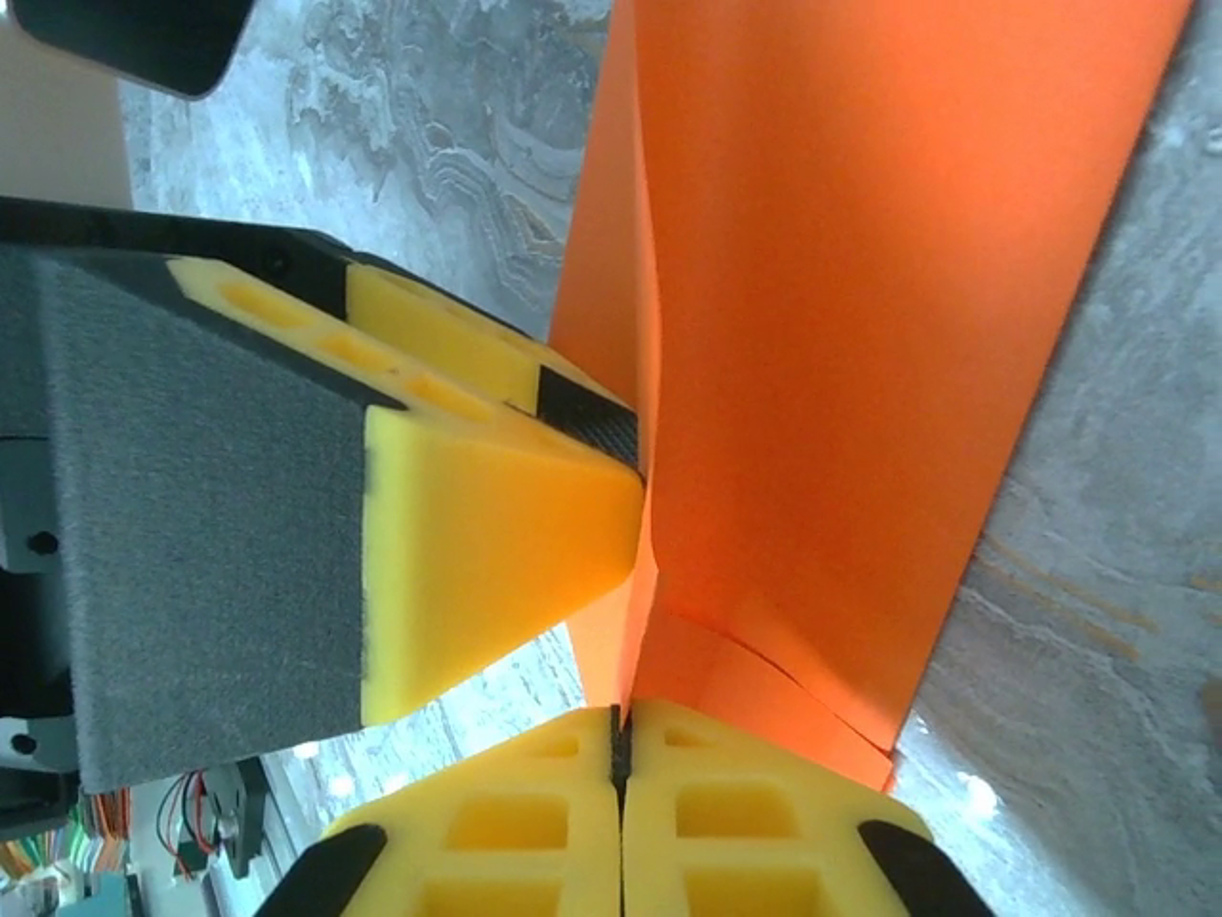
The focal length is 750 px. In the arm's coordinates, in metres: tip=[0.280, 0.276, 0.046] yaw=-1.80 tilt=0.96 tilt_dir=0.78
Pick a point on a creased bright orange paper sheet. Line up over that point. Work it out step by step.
Creased bright orange paper sheet: at (842, 201)
Where the gripper would land: (779, 690)
Gap right in the picture: about 0.016 m
Gap up in the picture: about 0.069 m
Picture right, in the arm's axes = (cos(yaw), sin(yaw)) = (cos(-1.80), sin(-1.80)) = (-0.227, -0.974)
Picture up, in the arm's axes = (-sin(yaw), cos(yaw)) = (0.974, -0.227)
Move = gap right * picture right + gap up * picture up = 0.016 * (-0.227, -0.974) + 0.069 * (0.974, -0.227) = (0.064, -0.031) m
New position = tip + move = (0.280, 0.276) + (0.064, -0.031) = (0.344, 0.245) m
Length of the move = sqrt(0.064^2 + (-0.031)^2) = 0.071 m
Lined up already (within 0.02 m)? 0.071 >= 0.02, so no
